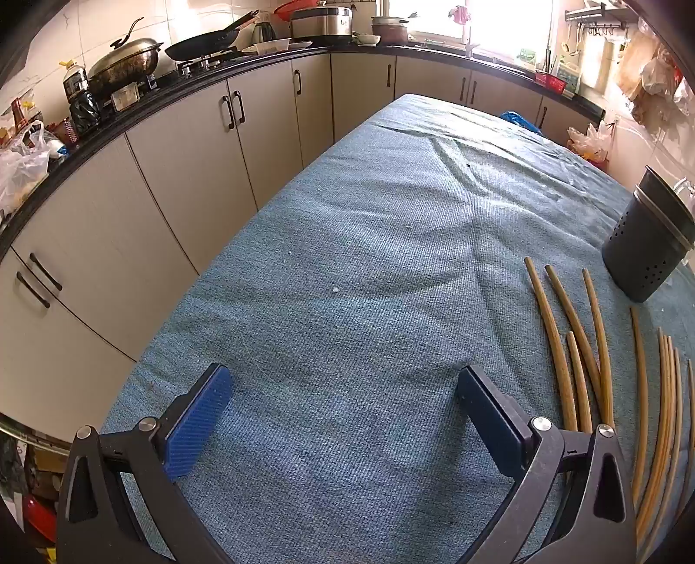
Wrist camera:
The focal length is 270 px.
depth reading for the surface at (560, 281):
14.3 centimetres
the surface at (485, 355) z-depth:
11.6 centimetres
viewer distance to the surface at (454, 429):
9.6 centimetres
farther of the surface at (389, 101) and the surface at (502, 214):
The surface at (389, 101)
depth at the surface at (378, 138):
24.9 centimetres
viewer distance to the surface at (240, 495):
7.8 centimetres
